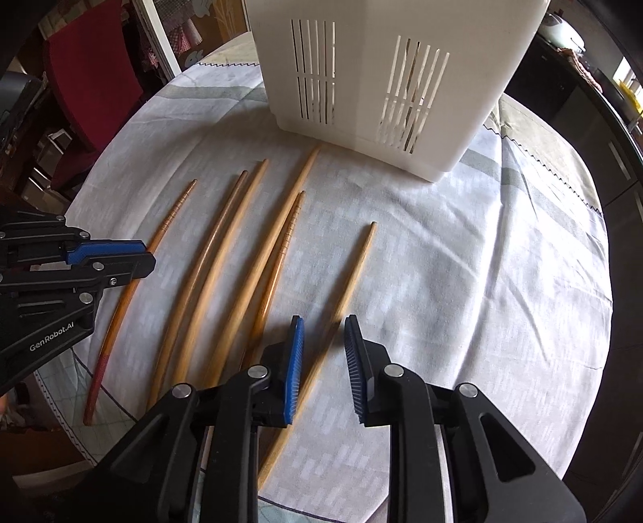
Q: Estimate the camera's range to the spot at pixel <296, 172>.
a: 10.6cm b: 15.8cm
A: b
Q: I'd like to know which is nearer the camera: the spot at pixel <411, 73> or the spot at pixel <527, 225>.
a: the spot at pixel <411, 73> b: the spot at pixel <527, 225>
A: a
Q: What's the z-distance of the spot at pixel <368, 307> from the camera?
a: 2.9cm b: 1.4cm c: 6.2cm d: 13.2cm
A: d
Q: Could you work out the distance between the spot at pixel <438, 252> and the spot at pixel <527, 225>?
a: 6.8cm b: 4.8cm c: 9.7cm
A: c
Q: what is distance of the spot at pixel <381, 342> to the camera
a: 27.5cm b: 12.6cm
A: b
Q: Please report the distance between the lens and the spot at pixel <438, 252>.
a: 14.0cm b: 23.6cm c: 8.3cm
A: a
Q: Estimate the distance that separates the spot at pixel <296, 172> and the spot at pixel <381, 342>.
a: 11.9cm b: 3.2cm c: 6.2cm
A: a
